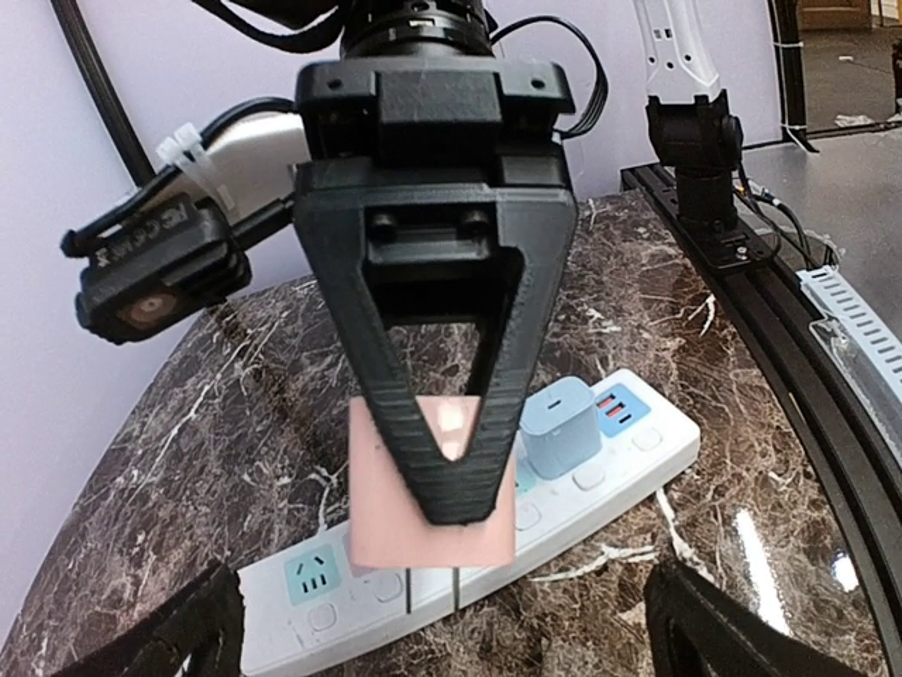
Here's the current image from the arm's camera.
### In a Ken Burns effect going from the white power strip to the light blue plug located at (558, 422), does the view drift right or left?
[a] right
[b] left
a

### Numbering the items starting from the image's left edge, which gets number 1, the light blue plug or the white power strip?
[a] the light blue plug
[b] the white power strip
b

